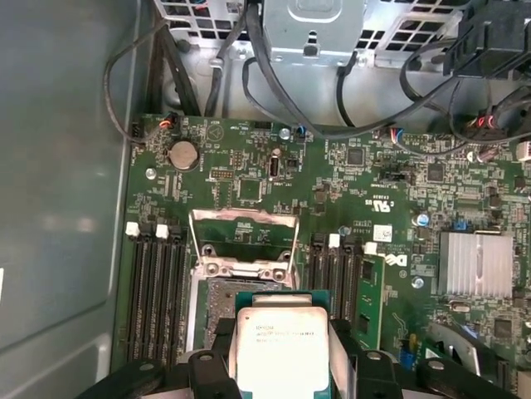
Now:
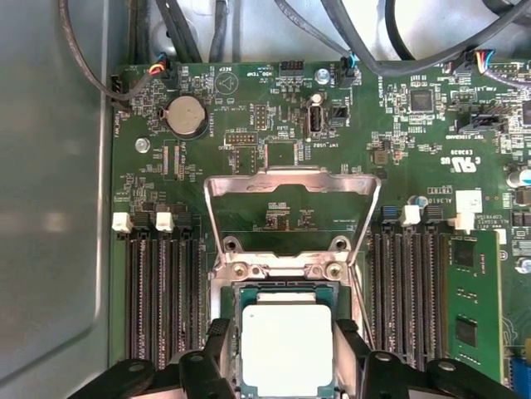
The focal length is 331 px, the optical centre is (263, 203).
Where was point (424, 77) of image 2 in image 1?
[359, 140]
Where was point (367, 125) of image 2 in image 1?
[314, 171]
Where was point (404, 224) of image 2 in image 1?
[329, 246]
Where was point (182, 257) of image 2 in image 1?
[172, 256]
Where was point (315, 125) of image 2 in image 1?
[274, 171]
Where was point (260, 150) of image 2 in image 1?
[235, 184]
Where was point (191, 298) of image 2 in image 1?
[176, 286]
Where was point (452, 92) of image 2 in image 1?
[378, 152]
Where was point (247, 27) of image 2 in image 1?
[235, 89]
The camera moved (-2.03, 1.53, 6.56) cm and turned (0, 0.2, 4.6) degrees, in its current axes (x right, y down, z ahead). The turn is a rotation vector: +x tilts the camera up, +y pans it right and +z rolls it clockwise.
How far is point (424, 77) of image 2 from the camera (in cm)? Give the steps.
Match in image 1: (359, 140)
Lens distortion: small
With the camera's turn undone = (359, 140) rotated by (0, -0.2, -4.6) degrees = (352, 133)
Disparity in x = 352 - 424 = -72 px
Pixels from centre = 352 - 263 = 89 px
Depth = (focal length * move right - pixels from centre * move ahead) / disparity = (331 * (-2.03) - 89 * 6.56) / (-72) = (-671.93 - 583.84) / (-72) = -1255.77 / (-72) = 17.4 cm
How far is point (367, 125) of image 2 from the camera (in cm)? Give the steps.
Match in image 1: (314, 171)
Lens distortion: small
With the camera's turn undone = (314, 171) rotated by (0, -0.2, -4.6) degrees = (310, 167)
Disparity in x = 310 - 367 = -57 px
Pixels from centre = 310 - 263 = 47 px
Depth = (focal length * move right - pixels from centre * move ahead) / disparity = (331 * (-2.03) - 47 * 6.56) / (-57) = (-671.93 - 308.32) / (-57) = -980.25 / (-57) = 17.2 cm
